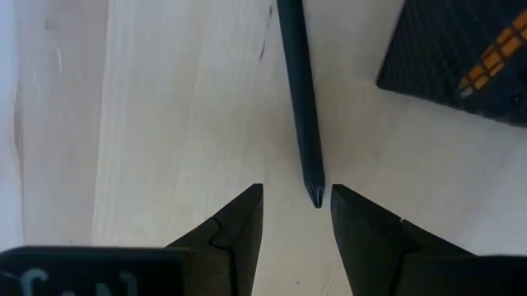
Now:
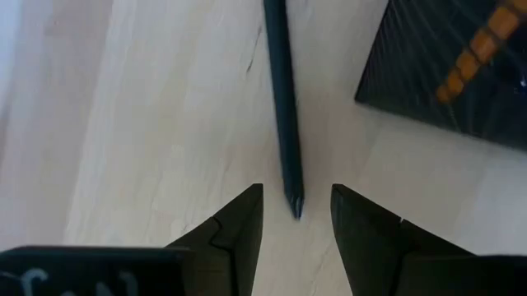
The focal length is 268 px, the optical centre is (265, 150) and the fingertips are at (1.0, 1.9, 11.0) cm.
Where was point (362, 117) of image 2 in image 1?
[384, 100]
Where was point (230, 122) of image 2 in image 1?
[245, 109]
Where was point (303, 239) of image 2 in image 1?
[326, 225]
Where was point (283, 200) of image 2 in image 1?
[303, 187]
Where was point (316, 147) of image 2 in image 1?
[336, 133]
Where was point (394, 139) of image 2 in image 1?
[417, 122]
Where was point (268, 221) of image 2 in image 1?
[287, 208]
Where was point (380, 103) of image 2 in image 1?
[402, 90]
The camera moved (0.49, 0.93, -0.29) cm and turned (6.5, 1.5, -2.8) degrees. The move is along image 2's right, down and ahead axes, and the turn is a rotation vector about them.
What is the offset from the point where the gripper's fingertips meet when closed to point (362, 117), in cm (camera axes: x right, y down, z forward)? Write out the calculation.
Same point in image 1: (384, 100)
Lens distortion: small
With the camera's turn undone = (384, 100) rotated by (-6.5, -1.5, 2.8) degrees = (376, 137)
Parallax in y = 137 − 117 = 20 px
Pixels from centre = 137 − 150 = -13 px
Depth = (focal length × move down − pixels from centre × move ahead) ÷ parallax = (268 × 0.93 − (-13) × (-0.29)) ÷ 20 = (249.24 − 3.77) ÷ 20 = 245.47 ÷ 20 = 12.3 cm
Right of the camera = (x − centre x) × depth ÷ focal length = (362 − 265) × 12.3 ÷ 268 = 4.5 cm
Down from the camera = (y − centre y) × depth ÷ focal length = (117 − 150) × 12.3 ÷ 268 = -1.5 cm
Offset = (right, down, depth) − fingertips = (4.5, -1.5, 12.3) − (1.0, 1.9, 11.0) = (3.5, -3.4, 1.3) cm
Is that point where the fingertips would close? no
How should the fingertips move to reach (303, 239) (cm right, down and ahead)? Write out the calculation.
Same point in image 1: (326, 225)
Lens distortion: small
With the camera's turn undone = (326, 225) rotated by (-6.5, -1.5, 2.8) degrees = (316, 261)
Parallax in y = 261 − 239 = 22 px
Pixels from centre = 261 − 150 = 111 px
Depth = (focal length × move down − pixels from centre × move ahead) ÷ parallax = (268 × 0.93 − 111 × (-0.29)) ÷ 22 = (249.24 − (-32.19)) ÷ 22 = 281.43 ÷ 22 = 12.8 cm
Right of the camera = (x − centre x) × depth ÷ focal length = (303 − 265) × 12.8 ÷ 268 = 1.8 cm
Down from the camera = (y − centre y) × depth ÷ focal length = (239 − 150) × 12.8 ÷ 268 = 4.3 cm
Offset = (right, down, depth) − fingertips = (1.8, 4.3, 12.8) − (1.0, 1.9, 11.0) = (0.8, 2.4, 1.8) cm
Is that point where the fingertips would close? no
